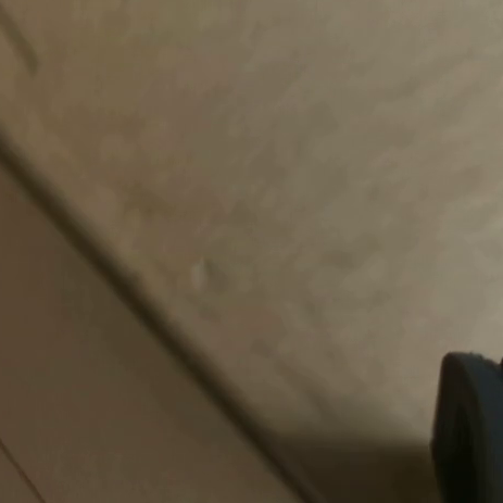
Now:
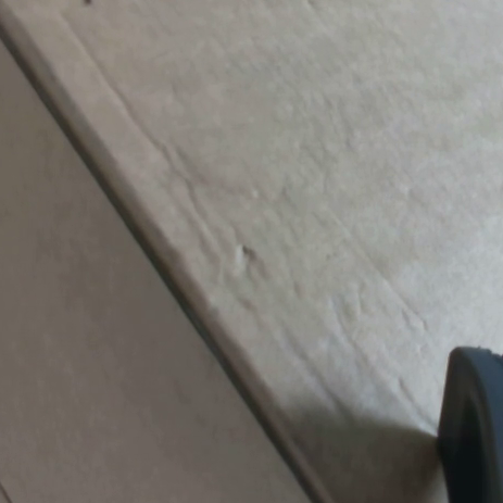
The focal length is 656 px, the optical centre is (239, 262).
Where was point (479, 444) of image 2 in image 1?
on the gripper
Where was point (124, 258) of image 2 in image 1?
[92, 290]
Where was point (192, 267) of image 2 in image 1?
[153, 288]
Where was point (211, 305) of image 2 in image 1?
[173, 320]
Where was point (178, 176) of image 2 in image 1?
[133, 207]
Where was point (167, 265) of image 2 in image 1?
[129, 290]
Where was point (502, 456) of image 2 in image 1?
on the gripper
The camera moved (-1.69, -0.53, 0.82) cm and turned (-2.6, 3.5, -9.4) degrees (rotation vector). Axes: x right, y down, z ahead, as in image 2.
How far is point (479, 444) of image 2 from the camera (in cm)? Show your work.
Same point in image 1: it moves with the camera, so can't triangulate
Depth ≈ 7.7 cm
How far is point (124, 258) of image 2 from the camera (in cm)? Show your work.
Same point in image 1: (92, 290)
Lens distortion: small
With the camera's turn undone = (92, 290) rotated by (2.6, -3.5, 9.4) degrees = (49, 232)
Shift in x = 49 − 124 = -75 px
Pixels from centre = 49 − 239 = -190 px
Depth = (focal length × move right − pixels from centre × move ahead) / shift = (656 × (-1.69) − (-190) × 0.82) / (-75) = (-1108.64 − (-155.8)) / (-75) = -952.84 / (-75) = 12.7 cm
